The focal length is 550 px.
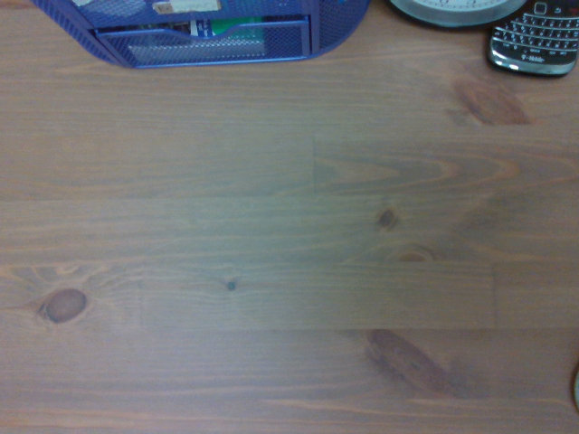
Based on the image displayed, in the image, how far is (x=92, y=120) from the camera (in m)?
0.374

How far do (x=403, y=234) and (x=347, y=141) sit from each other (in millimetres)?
73

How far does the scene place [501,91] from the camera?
368mm

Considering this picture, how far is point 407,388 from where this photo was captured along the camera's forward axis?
361 millimetres

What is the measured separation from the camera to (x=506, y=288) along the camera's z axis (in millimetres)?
361

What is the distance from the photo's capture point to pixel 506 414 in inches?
14.11

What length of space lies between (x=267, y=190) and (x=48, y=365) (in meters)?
0.186

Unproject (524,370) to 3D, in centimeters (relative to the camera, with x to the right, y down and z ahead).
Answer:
(15.1, 10.3, 35.9)

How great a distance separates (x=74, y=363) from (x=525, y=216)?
1.026ft

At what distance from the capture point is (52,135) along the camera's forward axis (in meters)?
0.374

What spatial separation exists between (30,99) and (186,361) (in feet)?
0.678

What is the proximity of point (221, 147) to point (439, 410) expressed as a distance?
8.85 inches

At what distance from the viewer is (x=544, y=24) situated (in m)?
0.355

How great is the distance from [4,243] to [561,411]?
383mm

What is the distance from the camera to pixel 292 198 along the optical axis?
0.369 meters

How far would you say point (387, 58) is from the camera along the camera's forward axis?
37.1cm

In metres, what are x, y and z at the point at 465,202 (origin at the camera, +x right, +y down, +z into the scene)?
(0.116, -0.007, 0.365)

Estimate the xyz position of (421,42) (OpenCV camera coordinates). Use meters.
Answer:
(0.088, -0.114, 0.371)
